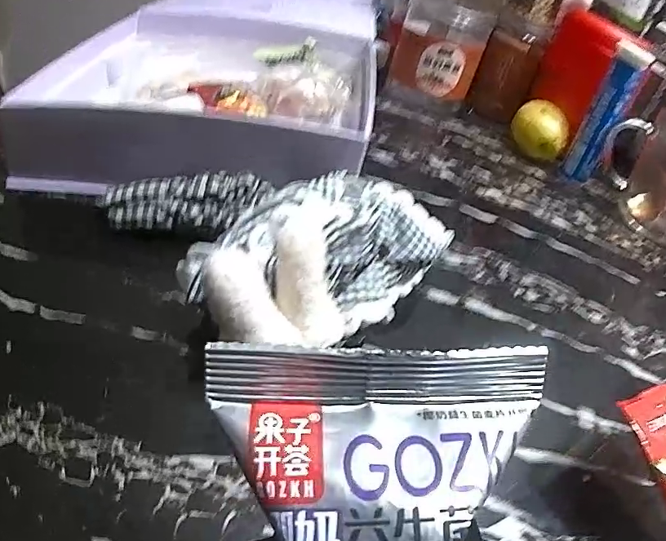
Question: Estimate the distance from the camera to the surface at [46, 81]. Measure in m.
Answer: Roughly 0.285 meters.

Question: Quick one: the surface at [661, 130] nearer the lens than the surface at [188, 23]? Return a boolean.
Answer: True

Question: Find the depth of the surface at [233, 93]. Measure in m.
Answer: Roughly 0.330 meters.

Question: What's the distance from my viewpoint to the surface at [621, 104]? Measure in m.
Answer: Roughly 0.368 meters.

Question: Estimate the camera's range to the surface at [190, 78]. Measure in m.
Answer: Roughly 0.392 meters.

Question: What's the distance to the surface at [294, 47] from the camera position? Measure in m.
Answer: Roughly 0.392 meters.

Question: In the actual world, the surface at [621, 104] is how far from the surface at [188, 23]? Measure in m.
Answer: Roughly 0.386 meters.

